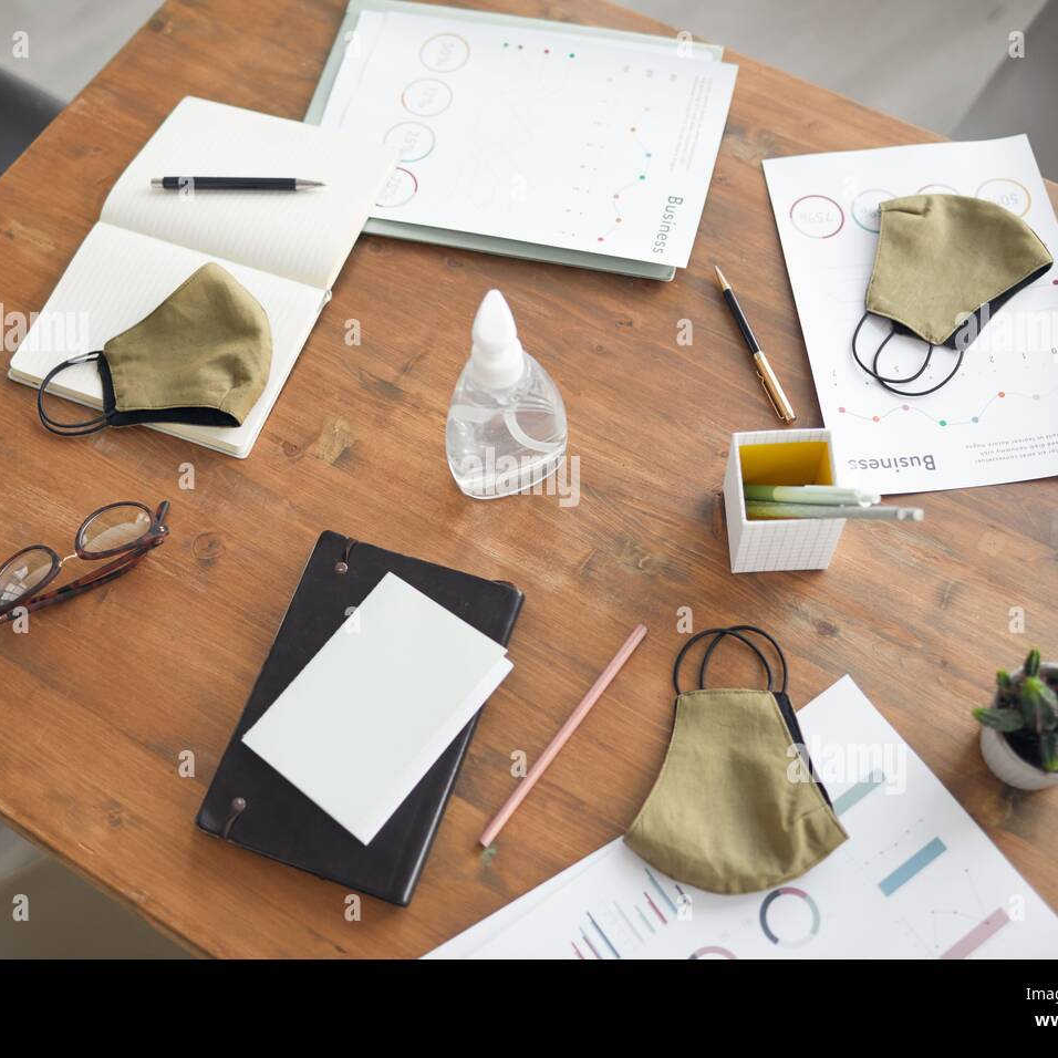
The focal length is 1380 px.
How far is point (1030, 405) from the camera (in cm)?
87.6
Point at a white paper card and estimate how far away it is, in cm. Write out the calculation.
Pixel: (538, 133)
Opposite edges: (333, 90), (713, 167)
Apparent size = sqrt((713 - 333)^2 + (167 - 90)^2) = 388 px
Physical size ≈ 27.8 cm
Depth = focal length * physical size / apparent size = 1380 * 27.8 / 388 = 98.9 cm
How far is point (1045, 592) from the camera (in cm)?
83.3
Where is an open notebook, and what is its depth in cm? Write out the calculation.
Pixel: (211, 232)
Opposite edges: (21, 382), (361, 139)
Apparent size = sqrt((361 - 21)^2 + (382 - 139)^2) = 418 px
Physical size ≈ 28.9 cm
Depth = focal length * physical size / apparent size = 1380 * 28.9 / 418 = 95.4 cm
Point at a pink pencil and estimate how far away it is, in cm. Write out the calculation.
Pixel: (561, 737)
Opposite edges: (483, 847), (644, 628)
Apparent size = sqrt((644 - 483)^2 + (847 - 628)^2) = 272 px
Physical size ≈ 16.0 cm
Depth = focal length * physical size / apparent size = 1380 * 16.0 / 272 = 81.2 cm
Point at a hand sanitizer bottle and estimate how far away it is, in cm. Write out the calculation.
Pixel: (504, 412)
Opposite edges: (497, 291), (506, 496)
Apparent size = sqrt((506 - 497)^2 + (496 - 291)^2) = 205 px
Physical size ≈ 12.9 cm
Depth = focal length * physical size / apparent size = 1380 * 12.9 / 205 = 86.8 cm
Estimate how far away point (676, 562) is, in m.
0.851
